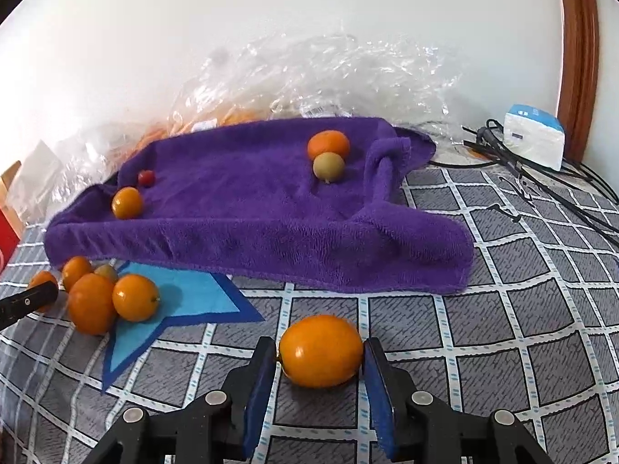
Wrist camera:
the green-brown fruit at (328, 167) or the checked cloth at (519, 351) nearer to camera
checked cloth
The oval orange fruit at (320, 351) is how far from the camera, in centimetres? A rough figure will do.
10
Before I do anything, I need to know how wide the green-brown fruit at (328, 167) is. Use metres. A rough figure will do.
0.03
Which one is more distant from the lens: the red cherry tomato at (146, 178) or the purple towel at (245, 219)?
red cherry tomato
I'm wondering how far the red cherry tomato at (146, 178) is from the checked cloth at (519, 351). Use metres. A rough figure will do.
0.38
